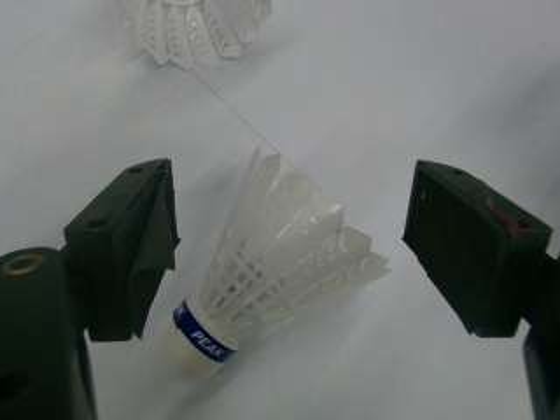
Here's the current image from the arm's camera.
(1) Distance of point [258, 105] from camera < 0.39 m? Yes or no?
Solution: Yes
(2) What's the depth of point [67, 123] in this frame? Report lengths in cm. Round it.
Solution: It's about 16 cm away.
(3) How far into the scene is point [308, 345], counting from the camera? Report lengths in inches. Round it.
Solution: Somewhere near 6 in.
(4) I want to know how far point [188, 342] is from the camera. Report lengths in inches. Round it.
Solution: It's 5 in away.
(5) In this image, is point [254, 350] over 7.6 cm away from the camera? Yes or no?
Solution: Yes
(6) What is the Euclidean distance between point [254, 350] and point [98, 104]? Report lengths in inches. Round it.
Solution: Roughly 5 in.
